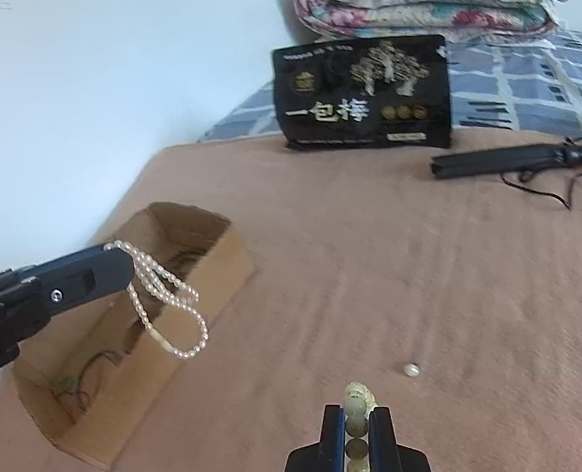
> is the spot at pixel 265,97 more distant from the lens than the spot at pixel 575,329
yes
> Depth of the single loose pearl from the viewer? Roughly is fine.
The single loose pearl sits about 250 mm away.
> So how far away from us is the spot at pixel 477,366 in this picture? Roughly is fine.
That's 235 mm.
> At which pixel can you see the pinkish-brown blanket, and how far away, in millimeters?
563,351, 217 mm
